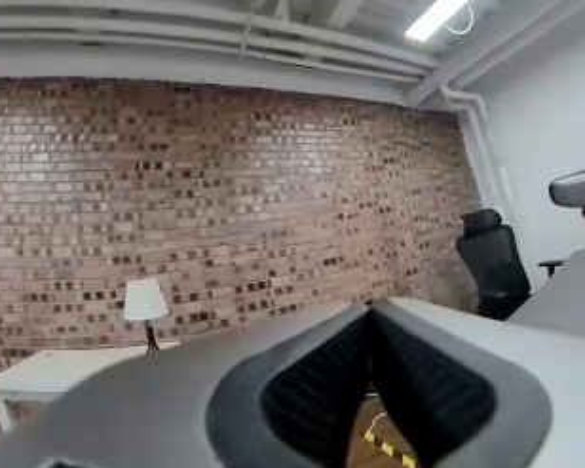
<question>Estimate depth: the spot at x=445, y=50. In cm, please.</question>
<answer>208.1 centimeters</answer>
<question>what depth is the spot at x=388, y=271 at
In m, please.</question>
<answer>2.104 meters</answer>
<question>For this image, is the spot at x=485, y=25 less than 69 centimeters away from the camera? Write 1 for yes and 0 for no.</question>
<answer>0</answer>
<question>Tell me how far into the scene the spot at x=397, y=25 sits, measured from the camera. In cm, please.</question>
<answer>187.8 centimeters</answer>
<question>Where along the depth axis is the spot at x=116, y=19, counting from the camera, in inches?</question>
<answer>49.3 inches</answer>
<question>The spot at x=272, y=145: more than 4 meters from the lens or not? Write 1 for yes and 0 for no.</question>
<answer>0</answer>
